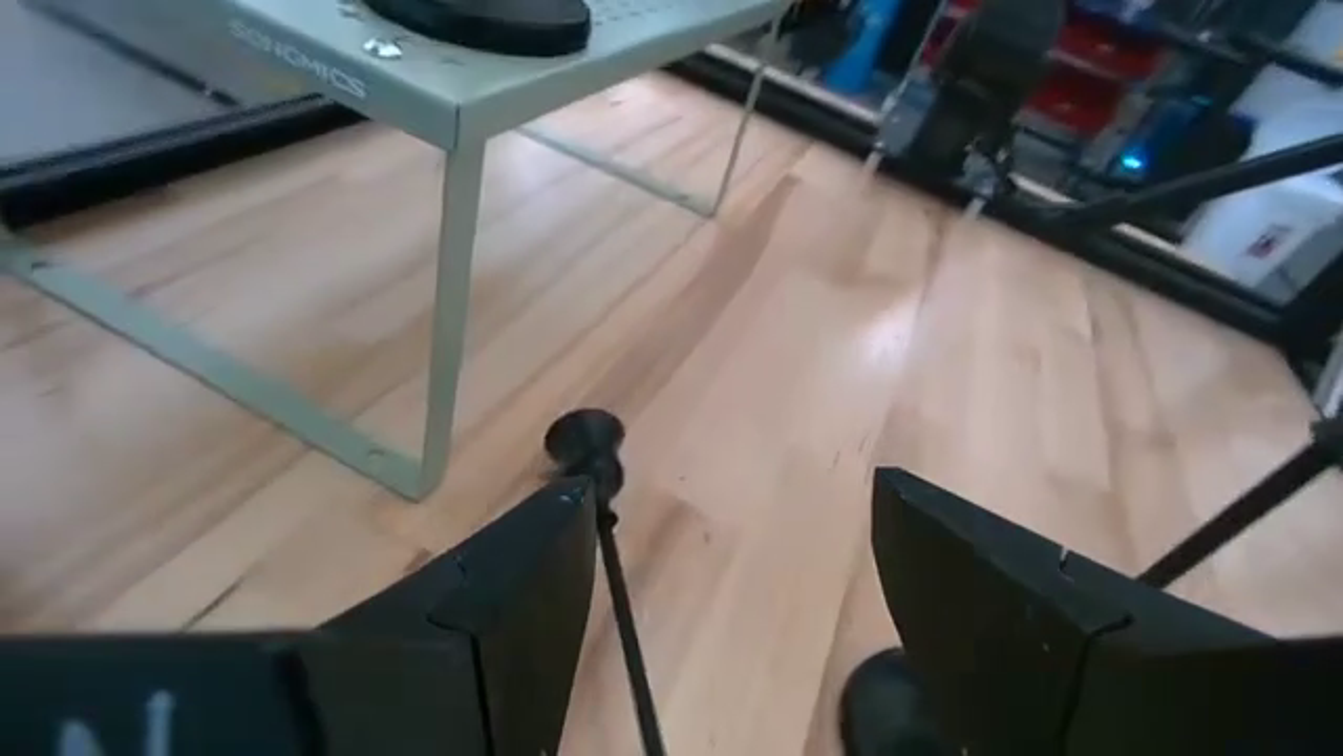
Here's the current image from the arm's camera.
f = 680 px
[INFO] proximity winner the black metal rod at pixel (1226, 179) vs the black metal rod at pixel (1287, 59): black metal rod at pixel (1226, 179)
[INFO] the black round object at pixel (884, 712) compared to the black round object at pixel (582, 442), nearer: black round object at pixel (884, 712)
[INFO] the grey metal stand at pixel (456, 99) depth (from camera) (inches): 6
